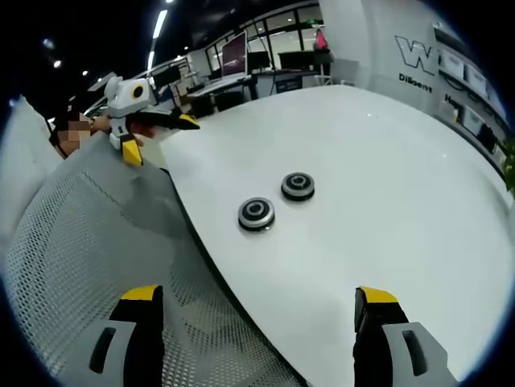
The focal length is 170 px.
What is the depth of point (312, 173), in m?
0.250
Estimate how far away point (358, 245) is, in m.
0.161
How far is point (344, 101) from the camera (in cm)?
52.0
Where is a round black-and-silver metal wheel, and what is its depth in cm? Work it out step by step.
Pixel: (256, 214)
Edge pixels: (238, 214), (273, 214)
Size in pixels = 273 − 238 = 35 px
Actual size ≈ 4.1 cm
Depth = focal length × actual size ÷ size in pixels = 170 × 4.1 ÷ 35 = 19.9 cm
